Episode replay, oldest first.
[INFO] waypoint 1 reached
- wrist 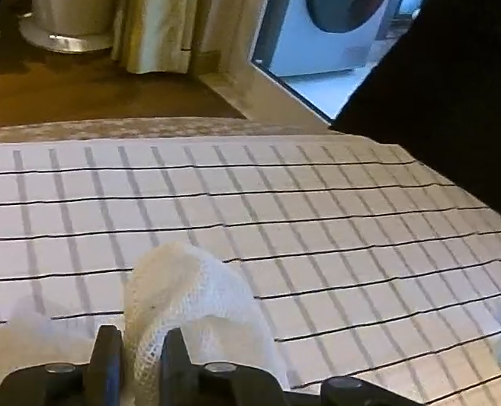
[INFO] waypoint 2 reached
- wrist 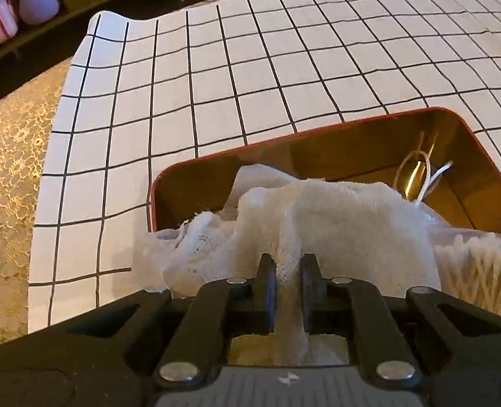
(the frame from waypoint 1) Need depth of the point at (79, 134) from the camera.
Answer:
About 0.636 metres
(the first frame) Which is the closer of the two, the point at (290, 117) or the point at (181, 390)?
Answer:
The point at (181, 390)
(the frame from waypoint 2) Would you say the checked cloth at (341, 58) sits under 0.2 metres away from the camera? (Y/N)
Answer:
N
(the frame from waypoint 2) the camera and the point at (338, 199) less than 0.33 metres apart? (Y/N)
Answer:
Y
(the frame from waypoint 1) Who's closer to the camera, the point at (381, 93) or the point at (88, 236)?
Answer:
The point at (88, 236)
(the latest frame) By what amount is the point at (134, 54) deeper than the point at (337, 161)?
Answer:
About 0.153 metres
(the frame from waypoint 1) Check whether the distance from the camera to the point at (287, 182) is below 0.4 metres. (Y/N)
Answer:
N
